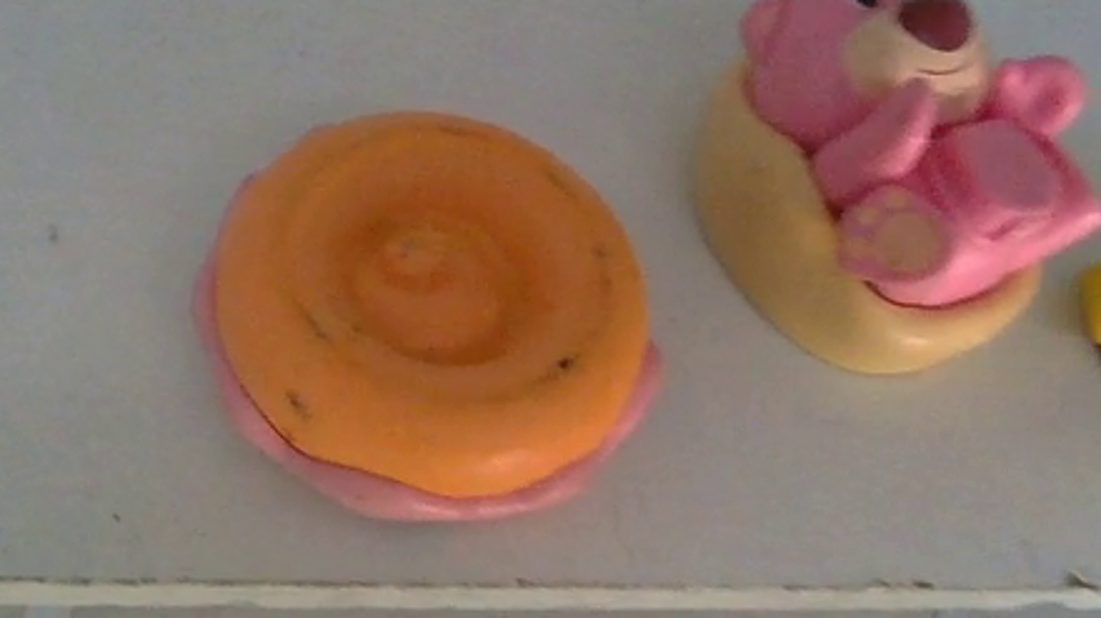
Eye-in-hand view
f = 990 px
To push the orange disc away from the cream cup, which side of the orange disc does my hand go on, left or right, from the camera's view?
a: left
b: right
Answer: b: right
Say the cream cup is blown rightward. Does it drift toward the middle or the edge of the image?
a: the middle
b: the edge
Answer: b: the edge
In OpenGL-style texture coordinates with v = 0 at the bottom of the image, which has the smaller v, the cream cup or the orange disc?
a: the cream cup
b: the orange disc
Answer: b: the orange disc
